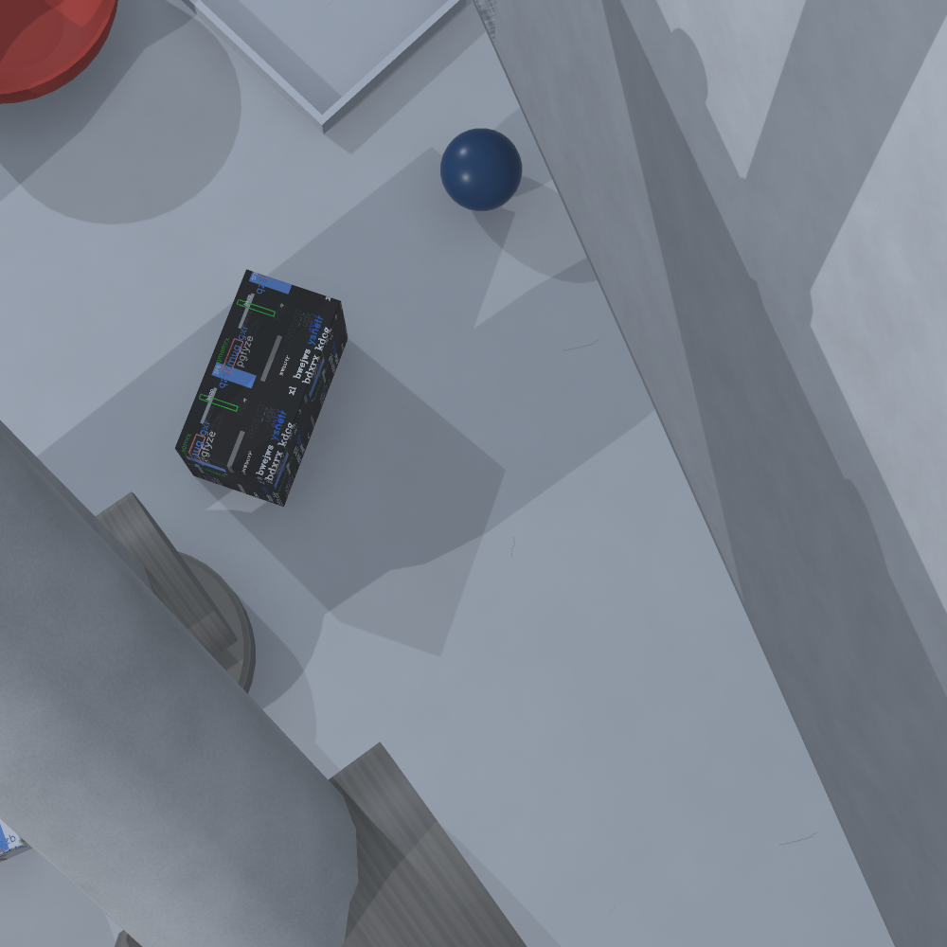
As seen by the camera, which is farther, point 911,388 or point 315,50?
point 315,50

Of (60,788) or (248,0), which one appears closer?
(60,788)

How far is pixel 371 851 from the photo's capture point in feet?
1.773

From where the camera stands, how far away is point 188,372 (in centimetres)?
112.3

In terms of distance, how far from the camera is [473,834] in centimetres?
105.6

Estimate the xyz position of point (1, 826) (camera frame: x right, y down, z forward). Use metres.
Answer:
(-0.292, 0.218, 1.008)

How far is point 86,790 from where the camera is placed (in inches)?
18.78

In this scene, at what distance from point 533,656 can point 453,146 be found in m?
0.350

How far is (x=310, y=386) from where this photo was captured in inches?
41.26

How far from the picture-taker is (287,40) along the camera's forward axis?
1.178 metres

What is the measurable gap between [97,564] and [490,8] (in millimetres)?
1587

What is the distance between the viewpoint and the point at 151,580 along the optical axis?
0.876 metres

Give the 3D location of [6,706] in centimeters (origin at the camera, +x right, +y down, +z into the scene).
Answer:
(-13.1, 6.6, 45.9)

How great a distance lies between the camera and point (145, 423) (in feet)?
3.657

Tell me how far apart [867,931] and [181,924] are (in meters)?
0.656

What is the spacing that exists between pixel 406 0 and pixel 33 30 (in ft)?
0.884

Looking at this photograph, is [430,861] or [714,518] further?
[714,518]
